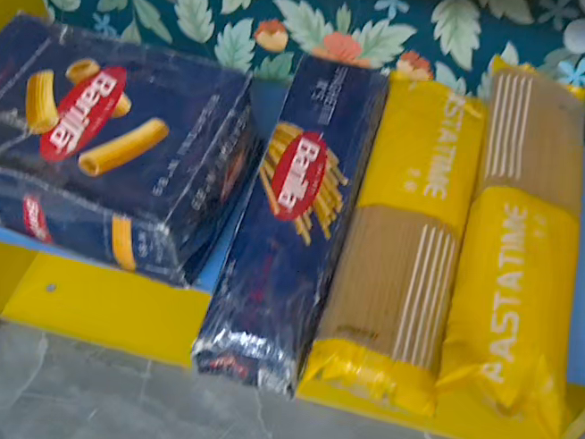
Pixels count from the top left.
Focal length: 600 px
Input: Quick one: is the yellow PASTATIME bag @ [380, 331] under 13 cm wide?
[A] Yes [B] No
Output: A
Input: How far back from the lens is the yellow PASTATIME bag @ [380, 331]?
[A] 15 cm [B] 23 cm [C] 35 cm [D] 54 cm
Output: C
